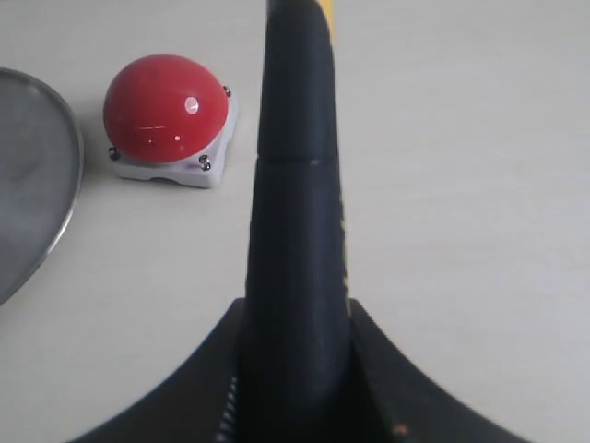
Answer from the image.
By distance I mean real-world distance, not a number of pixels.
### how far away is the point at 105,159 from the point at 93,121
~45 mm

### From where the camera is, is the point at 30,109 the more distant one compared to the point at 479,358? Yes or no?
yes

### What depth would a depth sensor at the camera report for the point at 117,206?
~350 mm

### What is the distance between the camera and the point at 509,396?
~274 mm

